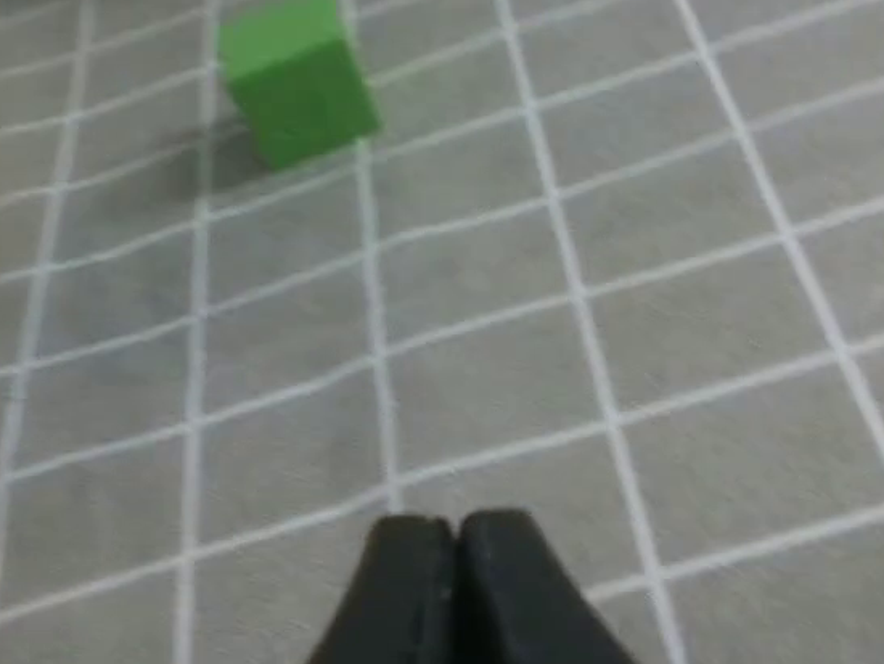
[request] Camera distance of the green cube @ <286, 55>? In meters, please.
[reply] 0.406m, roughly.
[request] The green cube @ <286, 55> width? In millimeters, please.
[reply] I'd say 36mm.
